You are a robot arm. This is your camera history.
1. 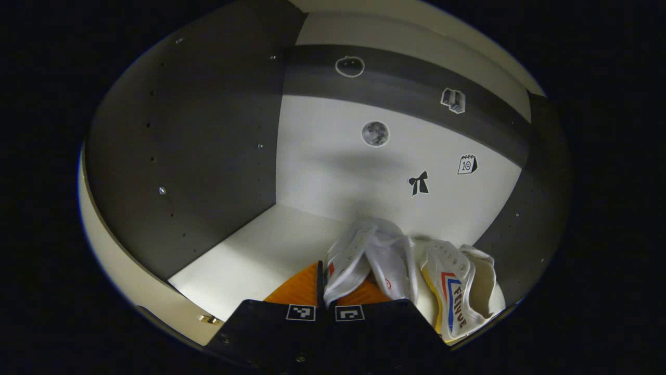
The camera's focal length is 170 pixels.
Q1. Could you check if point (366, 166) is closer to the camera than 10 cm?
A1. Nope.

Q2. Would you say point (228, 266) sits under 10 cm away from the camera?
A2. Nope.

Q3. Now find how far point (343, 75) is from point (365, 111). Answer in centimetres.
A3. 7.1 cm.

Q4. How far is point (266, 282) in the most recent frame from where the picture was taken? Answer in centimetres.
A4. 14.1 cm.

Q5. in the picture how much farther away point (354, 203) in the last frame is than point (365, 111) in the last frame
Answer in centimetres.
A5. 8.9 cm.

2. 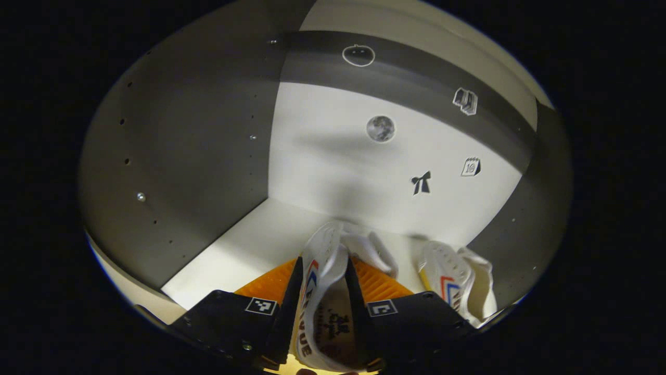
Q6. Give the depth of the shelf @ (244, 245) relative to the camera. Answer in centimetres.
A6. 17.7 cm.

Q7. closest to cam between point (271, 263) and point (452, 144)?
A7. Point (271, 263).

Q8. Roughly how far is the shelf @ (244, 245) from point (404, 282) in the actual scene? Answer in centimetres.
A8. 21.2 cm.

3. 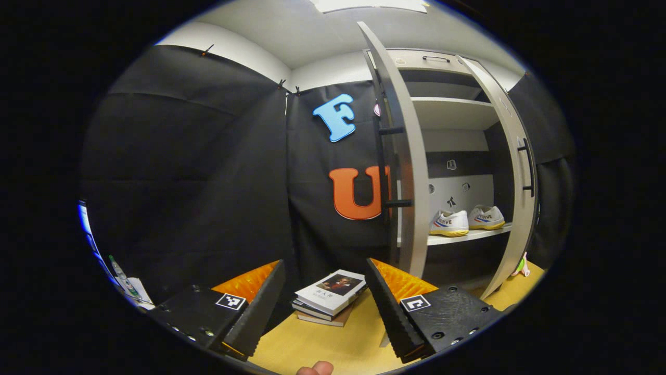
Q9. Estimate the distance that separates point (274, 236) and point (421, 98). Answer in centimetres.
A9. 92.9 cm.

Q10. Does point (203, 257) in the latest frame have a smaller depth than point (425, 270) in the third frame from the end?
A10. Nope.

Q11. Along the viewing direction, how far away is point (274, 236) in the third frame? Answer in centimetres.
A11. 80.6 cm.

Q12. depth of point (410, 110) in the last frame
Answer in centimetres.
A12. 15.7 cm.

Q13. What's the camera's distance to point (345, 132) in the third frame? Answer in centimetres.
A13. 92.4 cm.

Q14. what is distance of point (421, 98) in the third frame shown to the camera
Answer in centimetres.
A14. 37.7 cm.

